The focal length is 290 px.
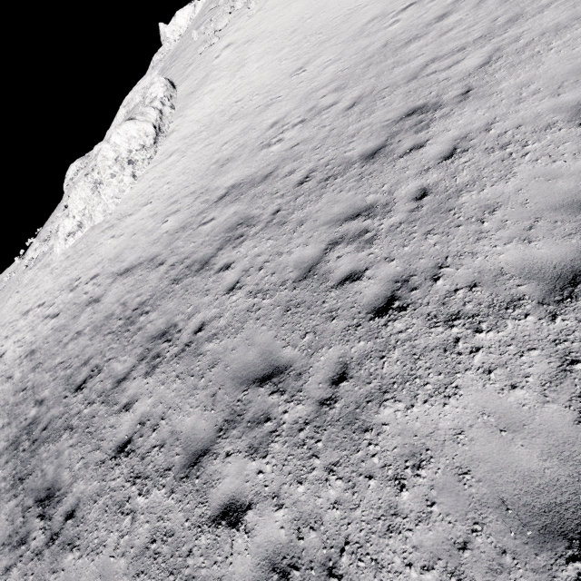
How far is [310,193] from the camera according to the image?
27.3ft

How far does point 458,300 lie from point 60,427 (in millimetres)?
10138

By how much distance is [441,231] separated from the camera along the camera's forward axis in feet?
16.7

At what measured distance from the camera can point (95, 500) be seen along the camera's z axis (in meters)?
5.37

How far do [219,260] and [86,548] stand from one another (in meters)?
6.58

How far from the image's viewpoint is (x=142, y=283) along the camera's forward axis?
1098cm

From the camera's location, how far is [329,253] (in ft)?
20.9

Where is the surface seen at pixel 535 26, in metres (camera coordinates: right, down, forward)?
(6.58, -7.09, 7.81)

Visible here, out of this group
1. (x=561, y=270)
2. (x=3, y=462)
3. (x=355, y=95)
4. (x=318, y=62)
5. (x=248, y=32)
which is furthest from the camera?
(x=248, y=32)

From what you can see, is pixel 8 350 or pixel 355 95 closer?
pixel 355 95

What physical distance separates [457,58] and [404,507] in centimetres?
1167

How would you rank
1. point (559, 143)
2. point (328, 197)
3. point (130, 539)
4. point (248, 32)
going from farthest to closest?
1. point (248, 32)
2. point (328, 197)
3. point (559, 143)
4. point (130, 539)

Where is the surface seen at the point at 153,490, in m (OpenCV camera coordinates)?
(-2.25, 3.30, 4.79)

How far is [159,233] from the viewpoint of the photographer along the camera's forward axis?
13312 millimetres

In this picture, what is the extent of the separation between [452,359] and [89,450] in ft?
24.8

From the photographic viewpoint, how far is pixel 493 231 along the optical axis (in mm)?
4562

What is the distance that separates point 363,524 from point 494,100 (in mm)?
8780

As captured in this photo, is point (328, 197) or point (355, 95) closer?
point (328, 197)

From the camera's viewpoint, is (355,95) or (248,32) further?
(248,32)

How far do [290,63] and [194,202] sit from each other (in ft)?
33.2

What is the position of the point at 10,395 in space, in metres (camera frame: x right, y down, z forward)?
(-11.74, 4.40, 12.18)

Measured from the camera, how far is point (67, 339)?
1200 centimetres

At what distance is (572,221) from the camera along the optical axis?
4.04 meters
